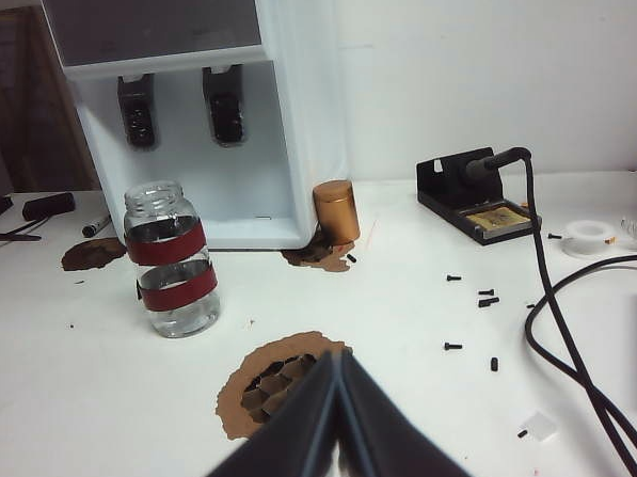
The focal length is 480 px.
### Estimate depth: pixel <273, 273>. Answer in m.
0.533 m.

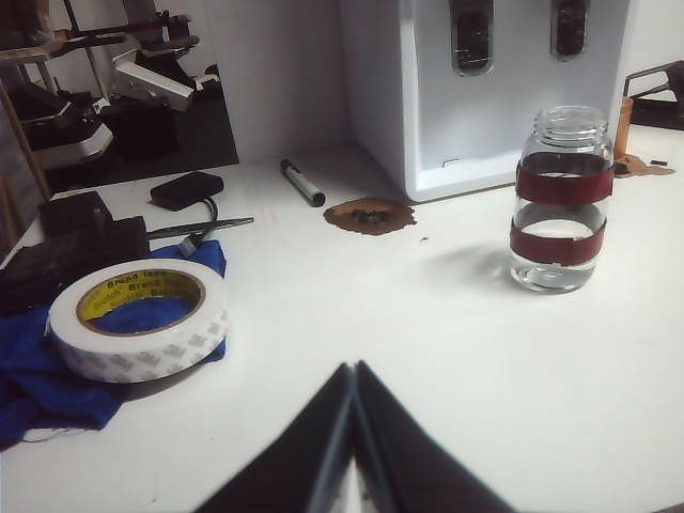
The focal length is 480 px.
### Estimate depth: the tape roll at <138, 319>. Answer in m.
0.353 m.

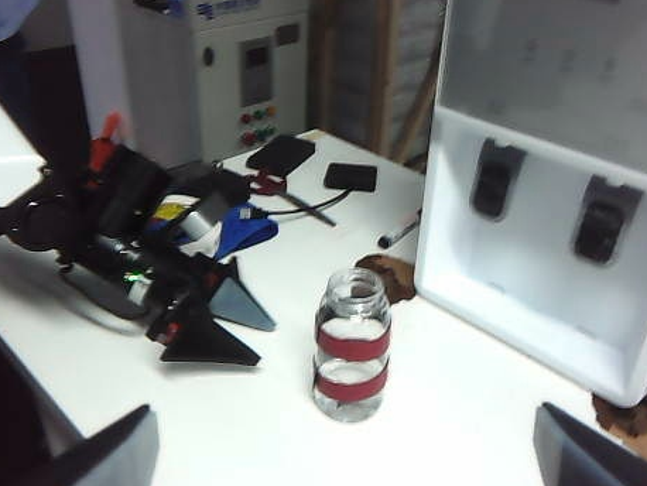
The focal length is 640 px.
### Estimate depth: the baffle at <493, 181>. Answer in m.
0.594 m.

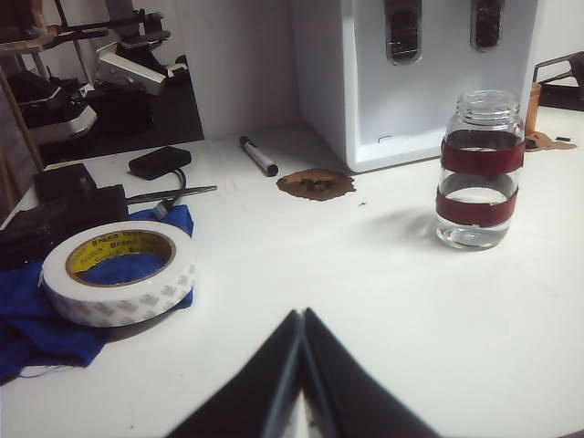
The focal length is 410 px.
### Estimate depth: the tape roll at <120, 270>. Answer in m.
0.354 m.

